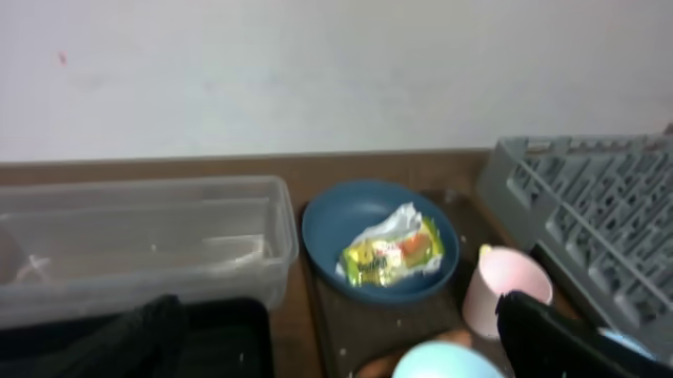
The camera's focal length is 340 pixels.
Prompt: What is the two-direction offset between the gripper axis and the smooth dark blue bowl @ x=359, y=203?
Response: 2.9 cm right, 17.2 cm down

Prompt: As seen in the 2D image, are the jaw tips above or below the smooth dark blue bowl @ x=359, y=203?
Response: below

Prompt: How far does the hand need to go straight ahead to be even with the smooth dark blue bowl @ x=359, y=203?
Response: 38.1 cm

